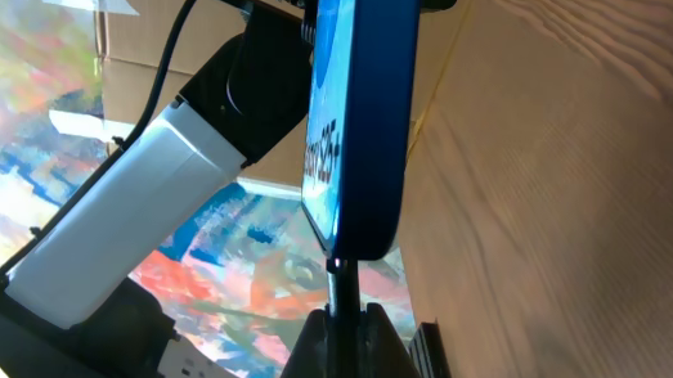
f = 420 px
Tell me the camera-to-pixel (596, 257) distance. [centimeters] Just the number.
32.6

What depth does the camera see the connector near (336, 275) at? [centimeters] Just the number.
9.2

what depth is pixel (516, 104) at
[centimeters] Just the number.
48.1

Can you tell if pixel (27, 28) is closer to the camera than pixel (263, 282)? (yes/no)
yes

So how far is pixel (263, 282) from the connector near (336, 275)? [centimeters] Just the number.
101.2

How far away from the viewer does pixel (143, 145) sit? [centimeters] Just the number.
24.0

